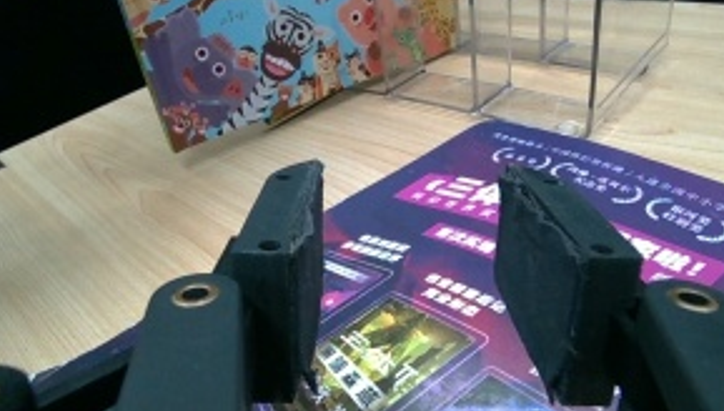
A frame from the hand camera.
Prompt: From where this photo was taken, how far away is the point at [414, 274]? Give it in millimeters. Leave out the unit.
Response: 201

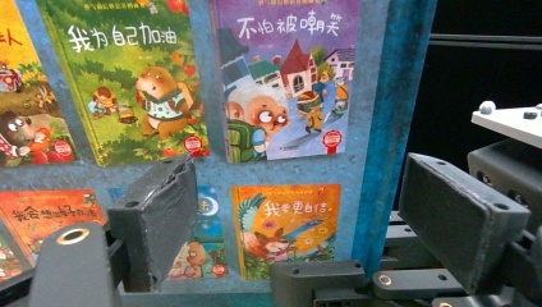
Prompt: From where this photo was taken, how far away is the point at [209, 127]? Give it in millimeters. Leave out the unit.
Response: 95

